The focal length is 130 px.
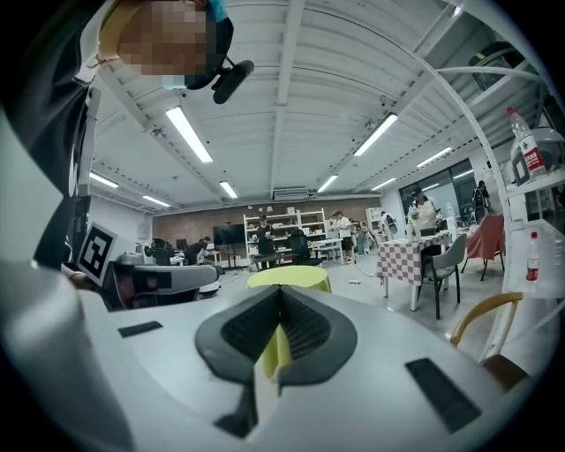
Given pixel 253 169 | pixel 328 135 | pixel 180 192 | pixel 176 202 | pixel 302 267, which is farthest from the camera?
pixel 176 202

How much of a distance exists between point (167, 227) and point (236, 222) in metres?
3.08

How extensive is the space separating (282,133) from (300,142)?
19.71 inches

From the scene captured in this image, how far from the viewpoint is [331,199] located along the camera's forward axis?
17.349 feet

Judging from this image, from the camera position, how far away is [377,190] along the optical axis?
4815 mm

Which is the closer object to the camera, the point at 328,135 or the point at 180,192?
the point at 328,135

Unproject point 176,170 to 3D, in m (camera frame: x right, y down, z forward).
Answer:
(-2.685, -1.224, 2.709)

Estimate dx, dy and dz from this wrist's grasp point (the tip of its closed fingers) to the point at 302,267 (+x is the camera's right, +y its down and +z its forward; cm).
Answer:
(19.3, 39.7, 105.9)

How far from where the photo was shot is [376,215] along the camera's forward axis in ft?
16.19

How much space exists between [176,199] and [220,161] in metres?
3.08

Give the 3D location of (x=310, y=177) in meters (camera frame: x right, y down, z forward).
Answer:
(0.961, -1.442, 4.349)

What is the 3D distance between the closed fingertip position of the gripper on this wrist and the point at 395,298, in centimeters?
212.0

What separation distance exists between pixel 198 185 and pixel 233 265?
322.6 centimetres

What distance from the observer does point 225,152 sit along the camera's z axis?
254.9cm

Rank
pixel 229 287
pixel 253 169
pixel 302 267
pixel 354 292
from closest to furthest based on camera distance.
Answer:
pixel 302 267 < pixel 354 292 < pixel 229 287 < pixel 253 169

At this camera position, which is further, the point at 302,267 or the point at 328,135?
the point at 328,135

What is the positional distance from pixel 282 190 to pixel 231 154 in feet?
8.16

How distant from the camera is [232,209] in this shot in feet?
16.69

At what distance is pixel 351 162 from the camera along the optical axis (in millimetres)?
3203

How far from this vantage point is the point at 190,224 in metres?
4.73

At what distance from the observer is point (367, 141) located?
2024 millimetres

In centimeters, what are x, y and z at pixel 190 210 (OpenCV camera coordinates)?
(-377.0, -35.1, 478.2)

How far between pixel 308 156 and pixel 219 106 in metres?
2.32

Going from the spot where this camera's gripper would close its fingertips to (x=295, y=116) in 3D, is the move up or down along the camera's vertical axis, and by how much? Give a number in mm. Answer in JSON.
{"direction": "up", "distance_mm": 1793}

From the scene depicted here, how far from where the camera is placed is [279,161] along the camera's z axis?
328.2 cm

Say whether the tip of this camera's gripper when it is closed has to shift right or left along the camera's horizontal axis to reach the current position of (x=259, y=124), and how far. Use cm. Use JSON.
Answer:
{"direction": "left", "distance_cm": 38.1}
